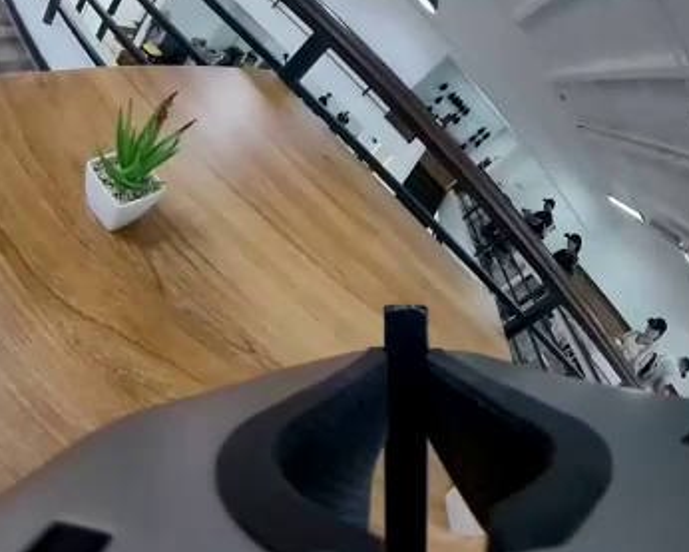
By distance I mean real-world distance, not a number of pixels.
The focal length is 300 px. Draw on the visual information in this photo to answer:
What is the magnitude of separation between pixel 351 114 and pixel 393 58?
1309 millimetres

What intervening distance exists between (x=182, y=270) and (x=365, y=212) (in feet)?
1.378

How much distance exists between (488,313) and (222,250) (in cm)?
76.4

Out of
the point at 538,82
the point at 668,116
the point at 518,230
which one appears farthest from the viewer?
the point at 538,82

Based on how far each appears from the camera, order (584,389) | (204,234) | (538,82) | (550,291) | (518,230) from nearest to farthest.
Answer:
1. (584,389)
2. (204,234)
3. (518,230)
4. (550,291)
5. (538,82)

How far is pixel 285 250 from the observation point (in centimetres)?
39.3

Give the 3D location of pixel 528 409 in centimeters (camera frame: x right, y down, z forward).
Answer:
(4.2, 3.4, 6.3)

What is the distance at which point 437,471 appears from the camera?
34.7 cm

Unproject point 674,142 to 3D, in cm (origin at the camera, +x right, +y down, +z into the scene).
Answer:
(426.8, -150.8, 222.6)

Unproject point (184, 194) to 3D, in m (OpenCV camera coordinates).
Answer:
(-0.182, -0.084, 0.318)

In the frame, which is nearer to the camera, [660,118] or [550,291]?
[550,291]

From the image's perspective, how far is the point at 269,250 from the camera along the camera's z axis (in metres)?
0.373

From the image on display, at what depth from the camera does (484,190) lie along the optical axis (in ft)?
2.759

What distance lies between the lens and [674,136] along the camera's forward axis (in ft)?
7.083

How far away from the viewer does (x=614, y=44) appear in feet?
6.781

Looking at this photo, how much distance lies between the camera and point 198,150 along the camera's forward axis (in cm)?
36.4

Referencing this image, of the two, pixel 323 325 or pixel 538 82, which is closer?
pixel 323 325

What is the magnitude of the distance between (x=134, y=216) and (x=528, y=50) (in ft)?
19.748

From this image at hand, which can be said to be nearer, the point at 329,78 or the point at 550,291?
the point at 550,291

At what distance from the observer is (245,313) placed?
0.303 m

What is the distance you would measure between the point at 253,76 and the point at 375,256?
19.84 inches

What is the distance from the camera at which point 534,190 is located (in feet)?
15.247

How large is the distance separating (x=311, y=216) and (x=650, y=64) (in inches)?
166.35
